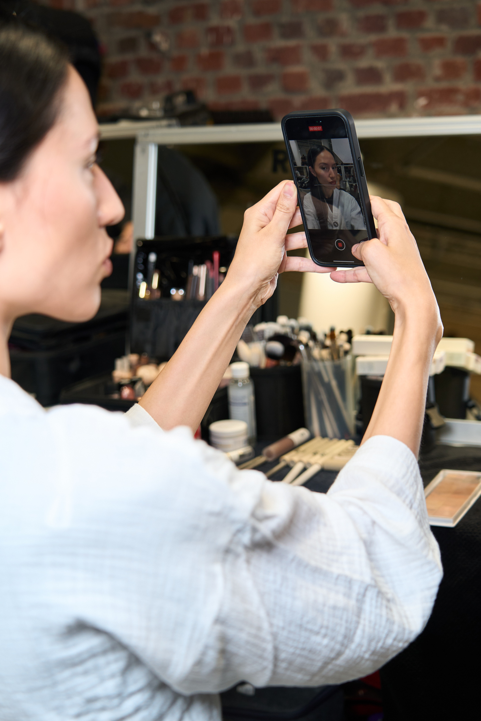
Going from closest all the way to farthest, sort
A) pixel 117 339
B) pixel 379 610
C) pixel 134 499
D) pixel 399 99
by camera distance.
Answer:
1. pixel 134 499
2. pixel 379 610
3. pixel 117 339
4. pixel 399 99

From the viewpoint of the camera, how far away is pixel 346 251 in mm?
717

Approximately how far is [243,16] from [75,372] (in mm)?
1463

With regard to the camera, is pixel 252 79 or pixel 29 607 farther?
pixel 252 79

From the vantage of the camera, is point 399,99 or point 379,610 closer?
point 379,610

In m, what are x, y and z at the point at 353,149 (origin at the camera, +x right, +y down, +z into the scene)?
(0.12, -0.22, 0.64)

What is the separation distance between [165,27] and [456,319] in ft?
5.70

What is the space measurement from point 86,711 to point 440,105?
198 centimetres

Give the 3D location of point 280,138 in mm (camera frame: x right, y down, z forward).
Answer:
(83, -454, 1241)

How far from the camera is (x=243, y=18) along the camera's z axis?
82.2 inches

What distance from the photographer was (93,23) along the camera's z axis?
7.70 ft

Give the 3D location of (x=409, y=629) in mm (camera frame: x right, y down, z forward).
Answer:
(117, 185, 418)

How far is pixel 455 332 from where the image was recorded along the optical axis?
1098 mm

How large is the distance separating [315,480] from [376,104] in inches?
59.7

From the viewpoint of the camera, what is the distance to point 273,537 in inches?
14.7

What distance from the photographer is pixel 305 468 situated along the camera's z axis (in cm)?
95

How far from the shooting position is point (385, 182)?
3.78ft

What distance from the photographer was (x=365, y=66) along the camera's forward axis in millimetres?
1977

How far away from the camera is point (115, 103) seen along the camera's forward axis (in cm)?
235

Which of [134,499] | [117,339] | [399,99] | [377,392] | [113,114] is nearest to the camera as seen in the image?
[134,499]

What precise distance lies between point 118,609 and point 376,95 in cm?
199

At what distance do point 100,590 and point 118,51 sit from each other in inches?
94.8

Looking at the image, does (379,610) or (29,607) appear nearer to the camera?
(29,607)
